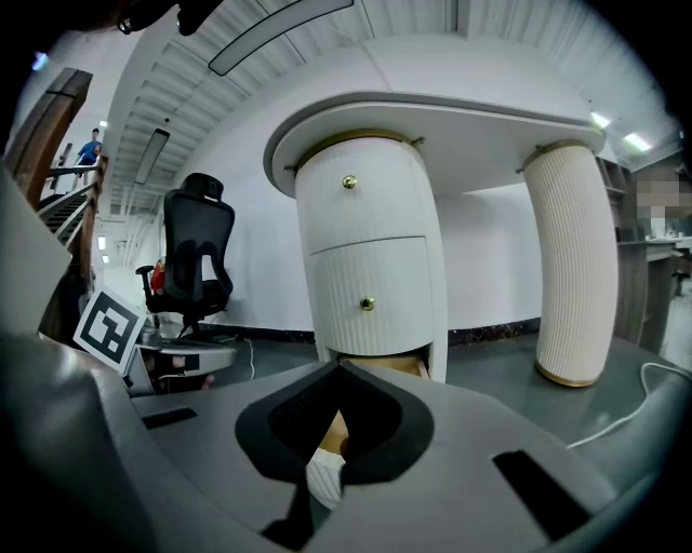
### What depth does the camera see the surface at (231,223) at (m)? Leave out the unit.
1.022

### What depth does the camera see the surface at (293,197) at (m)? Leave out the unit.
0.545

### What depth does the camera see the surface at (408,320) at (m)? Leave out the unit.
0.287

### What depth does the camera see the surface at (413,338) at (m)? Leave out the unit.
0.290

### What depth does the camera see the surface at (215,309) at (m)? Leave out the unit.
0.864

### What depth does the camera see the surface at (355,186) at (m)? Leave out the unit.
0.279

